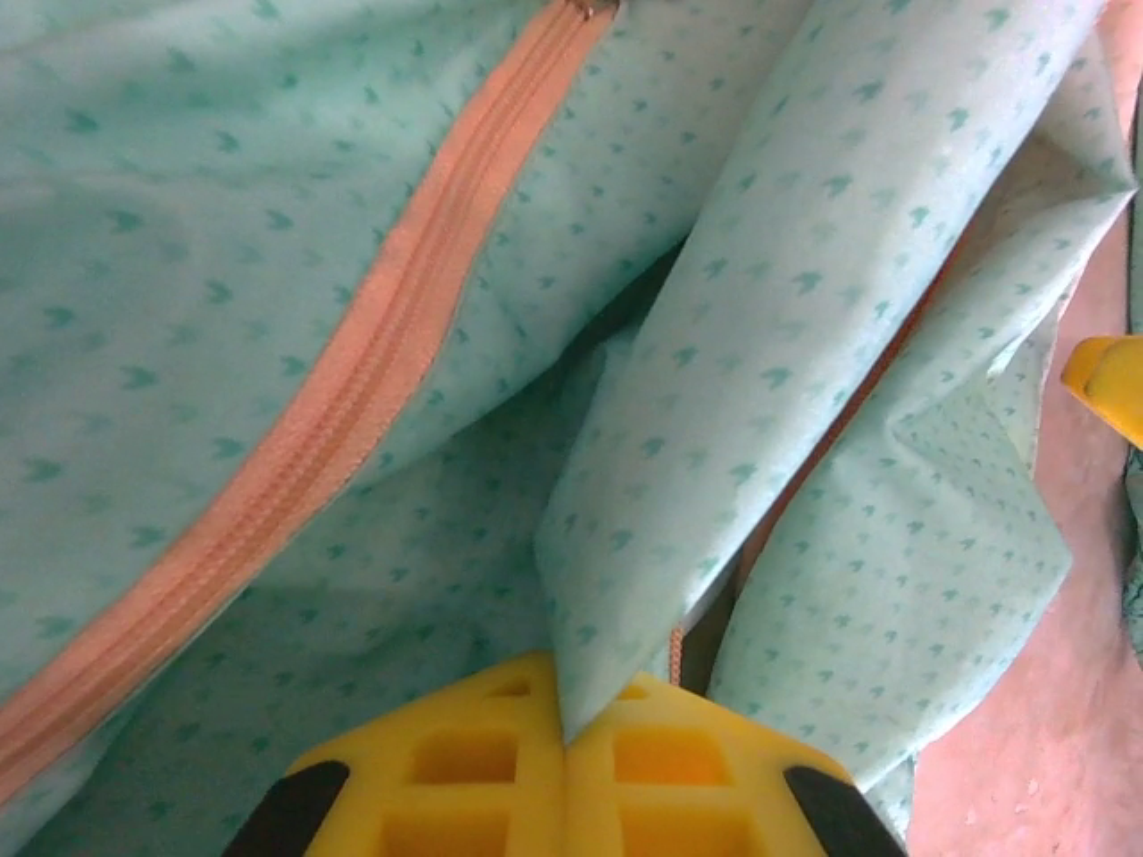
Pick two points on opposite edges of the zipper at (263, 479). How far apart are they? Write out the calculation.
Actual size: about 10.2 cm
Edges: (36, 775), (578, 72)
Size in the image = sqrt((578 - 36)^2 + (775 - 72)^2) = 888 px
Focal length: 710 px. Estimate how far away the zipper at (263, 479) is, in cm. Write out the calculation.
Depth = focal length * actual size / size in the image = 710 * 10.2 / 888 = 8.2 cm
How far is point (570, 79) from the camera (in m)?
0.10
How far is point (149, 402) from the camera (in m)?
0.07
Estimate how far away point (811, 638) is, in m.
0.12
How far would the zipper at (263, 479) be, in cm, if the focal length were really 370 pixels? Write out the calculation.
Depth = focal length * actual size / size in the image = 370 * 10.2 / 888 = 4.2 cm
